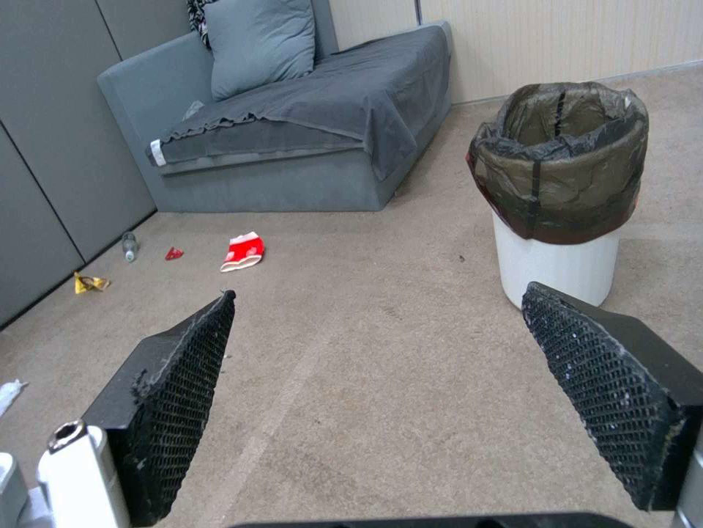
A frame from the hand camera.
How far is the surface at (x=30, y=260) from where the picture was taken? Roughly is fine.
Somewhere near 5 feet.
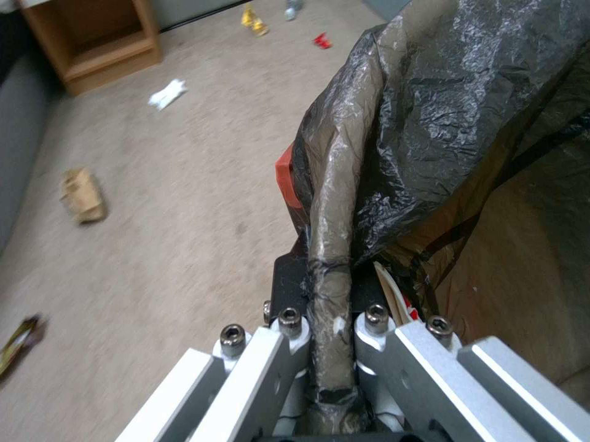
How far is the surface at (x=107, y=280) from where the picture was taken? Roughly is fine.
Somewhere near 2 feet.
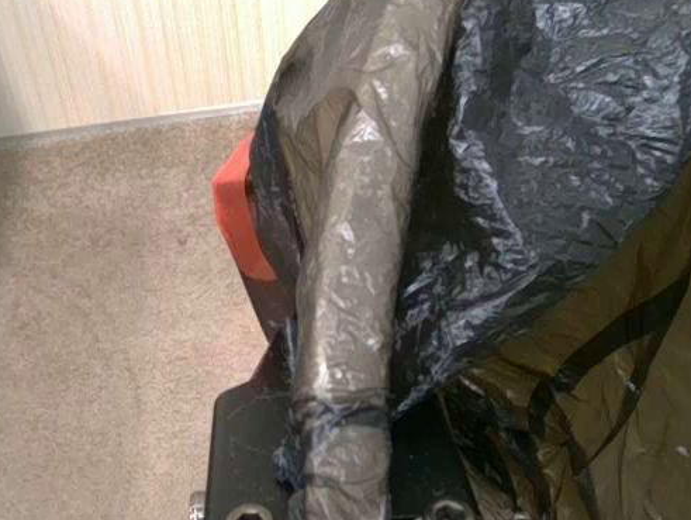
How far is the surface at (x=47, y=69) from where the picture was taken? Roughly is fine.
Somewhere near 3 feet.
